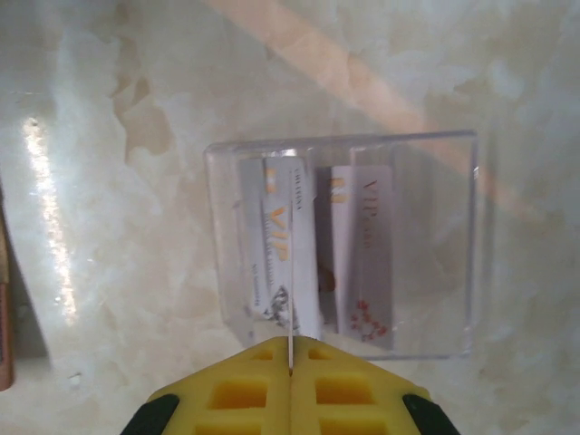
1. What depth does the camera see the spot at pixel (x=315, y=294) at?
16.3 cm
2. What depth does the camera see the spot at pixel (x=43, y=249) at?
19.7 cm
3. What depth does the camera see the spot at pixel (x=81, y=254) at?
19.9 cm
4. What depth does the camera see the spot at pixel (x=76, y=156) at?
18.9 cm
